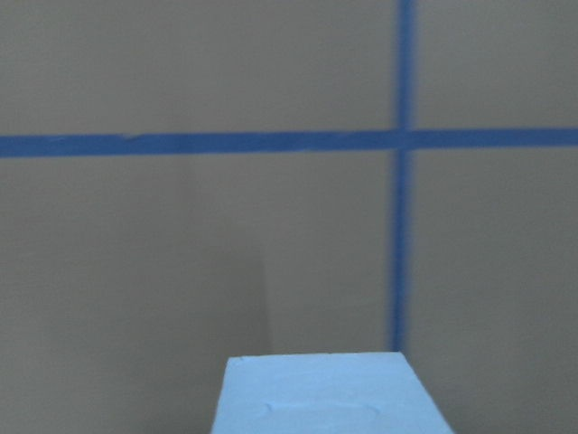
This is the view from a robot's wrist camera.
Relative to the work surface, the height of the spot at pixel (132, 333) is 0mm.
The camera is 228mm above the work surface.
